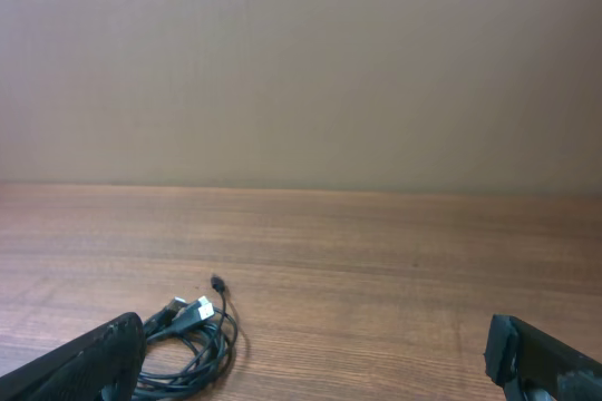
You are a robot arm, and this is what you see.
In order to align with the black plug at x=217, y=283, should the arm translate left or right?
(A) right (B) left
(B)
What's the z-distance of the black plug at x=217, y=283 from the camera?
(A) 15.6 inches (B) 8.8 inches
(A)
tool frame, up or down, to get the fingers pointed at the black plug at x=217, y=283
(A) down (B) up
(A)
